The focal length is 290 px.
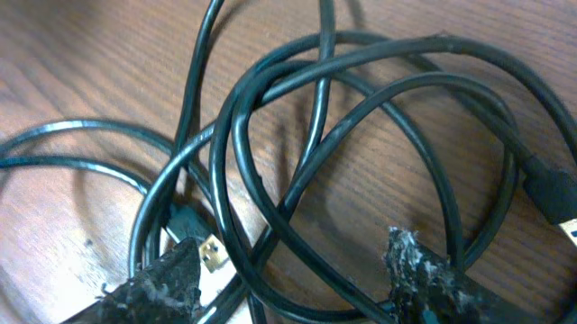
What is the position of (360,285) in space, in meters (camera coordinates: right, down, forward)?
(0.031, 0.053, 0.123)

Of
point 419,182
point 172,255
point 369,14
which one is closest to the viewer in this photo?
point 172,255

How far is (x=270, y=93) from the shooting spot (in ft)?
0.333

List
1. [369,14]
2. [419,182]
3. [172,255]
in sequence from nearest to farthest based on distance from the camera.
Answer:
[172,255] → [419,182] → [369,14]

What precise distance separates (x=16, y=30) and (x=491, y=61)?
0.831 feet

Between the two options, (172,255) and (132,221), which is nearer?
(172,255)

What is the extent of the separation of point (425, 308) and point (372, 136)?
0.085m

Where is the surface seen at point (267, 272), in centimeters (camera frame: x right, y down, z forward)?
(-0.8, 4.9, 12.7)

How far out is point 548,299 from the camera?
0.116 m

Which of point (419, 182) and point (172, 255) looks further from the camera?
point (419, 182)

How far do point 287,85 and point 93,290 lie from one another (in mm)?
125

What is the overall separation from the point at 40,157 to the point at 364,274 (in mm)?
165

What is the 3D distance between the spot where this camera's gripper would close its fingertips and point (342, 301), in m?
0.043

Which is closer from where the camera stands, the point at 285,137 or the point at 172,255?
the point at 172,255

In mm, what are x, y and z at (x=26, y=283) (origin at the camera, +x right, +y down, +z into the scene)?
(-119, 57, 133)

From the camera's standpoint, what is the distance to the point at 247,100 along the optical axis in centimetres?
9.7

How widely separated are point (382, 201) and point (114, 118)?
138 mm

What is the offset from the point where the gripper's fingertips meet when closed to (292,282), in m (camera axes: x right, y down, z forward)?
(0.003, 0.017, 0.030)

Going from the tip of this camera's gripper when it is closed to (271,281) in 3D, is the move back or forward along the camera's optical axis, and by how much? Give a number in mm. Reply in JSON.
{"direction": "forward", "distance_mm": 31}

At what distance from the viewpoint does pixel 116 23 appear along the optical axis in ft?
0.535

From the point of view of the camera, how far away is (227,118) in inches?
3.96

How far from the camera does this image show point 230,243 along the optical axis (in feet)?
0.316

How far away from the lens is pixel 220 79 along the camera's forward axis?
150mm

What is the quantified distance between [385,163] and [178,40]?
4.92 inches

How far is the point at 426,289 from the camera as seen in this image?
0.066 metres

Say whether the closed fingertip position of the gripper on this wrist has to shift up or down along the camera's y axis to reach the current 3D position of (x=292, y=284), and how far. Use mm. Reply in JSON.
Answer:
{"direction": "down", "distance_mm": 18}

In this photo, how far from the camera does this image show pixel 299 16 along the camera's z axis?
0.155m
